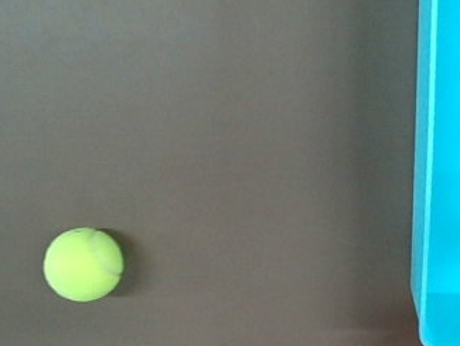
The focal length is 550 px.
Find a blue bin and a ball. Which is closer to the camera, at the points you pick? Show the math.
Blue bin: pixel (425, 119), depth ≈ 40.6 cm
Ball: pixel (84, 263), depth ≈ 48.2 cm
Comparison: 40.6 < 48.2
Closer: blue bin
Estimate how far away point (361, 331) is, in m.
0.54
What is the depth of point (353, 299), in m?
0.53
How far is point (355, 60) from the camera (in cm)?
47.0
